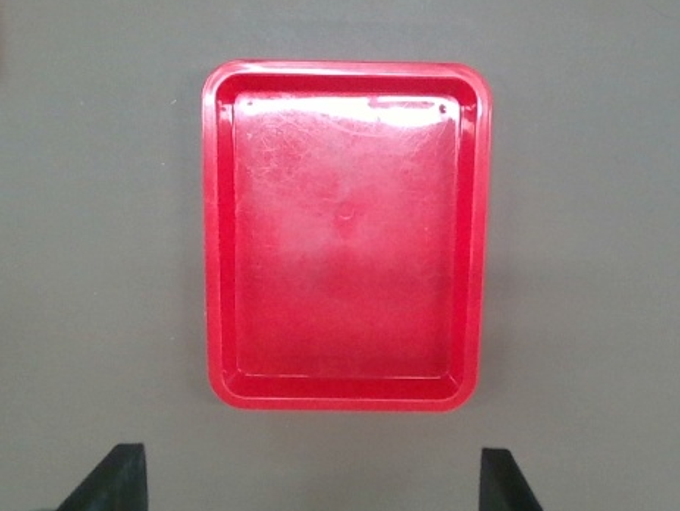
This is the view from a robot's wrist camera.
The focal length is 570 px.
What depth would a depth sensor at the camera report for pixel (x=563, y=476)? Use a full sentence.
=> The estimated depth of pixel (x=563, y=476) from the camera is 23.5 in.
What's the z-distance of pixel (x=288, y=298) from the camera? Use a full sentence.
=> The distance from the camera to pixel (x=288, y=298) comes out to 22.5 in.
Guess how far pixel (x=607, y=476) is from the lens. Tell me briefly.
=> Pixel (x=607, y=476) is at a depth of 23.4 in.
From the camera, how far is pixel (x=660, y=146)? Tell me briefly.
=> The distance from the camera to pixel (x=660, y=146) is 21.2 in.
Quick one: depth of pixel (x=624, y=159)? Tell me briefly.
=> The camera sees pixel (x=624, y=159) at a depth of 21.4 in.
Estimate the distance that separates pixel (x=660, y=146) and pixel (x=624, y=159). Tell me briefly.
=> The straight-line distance between pixel (x=660, y=146) and pixel (x=624, y=159) is 1.4 in.
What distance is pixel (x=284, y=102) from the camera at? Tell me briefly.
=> The picture puts pixel (x=284, y=102) at a depth of 21.3 in.
